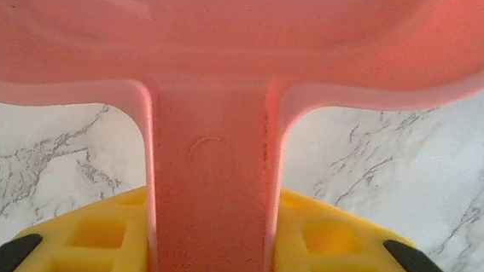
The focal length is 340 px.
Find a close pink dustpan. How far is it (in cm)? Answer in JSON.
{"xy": [217, 17], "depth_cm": 9.0}
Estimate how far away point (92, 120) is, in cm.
11.7
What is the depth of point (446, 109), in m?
0.121
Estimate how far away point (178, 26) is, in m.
0.090
